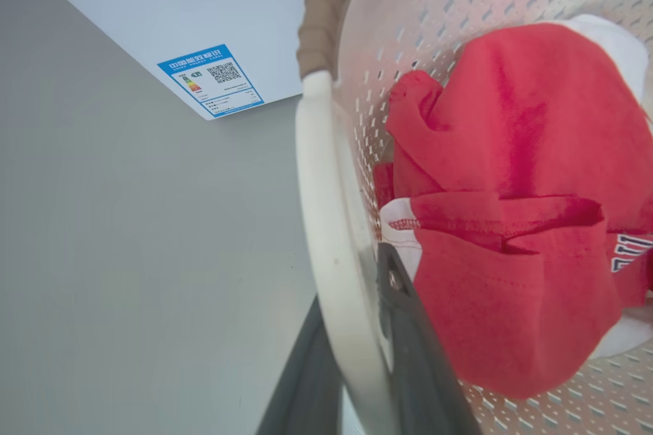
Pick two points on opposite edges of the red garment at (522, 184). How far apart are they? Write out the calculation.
True size ≈ 17.2 cm
Opposite edges: (465, 50), (593, 348)
Size in pixels = sqrt((593 - 465)^2 + (348 - 50)^2) = 324 px
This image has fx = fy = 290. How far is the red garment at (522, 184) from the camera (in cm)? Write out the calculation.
Distance = focal length * true size / size in pixels = 290 * 17.2 / 324 = 15.4 cm
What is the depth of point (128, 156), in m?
0.230
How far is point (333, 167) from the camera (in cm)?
6.9
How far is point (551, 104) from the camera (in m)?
0.148
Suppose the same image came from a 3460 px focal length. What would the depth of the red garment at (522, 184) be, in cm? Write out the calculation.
Distance = focal length * true size / size in pixels = 3460 * 17.2 / 324 = 183.7 cm
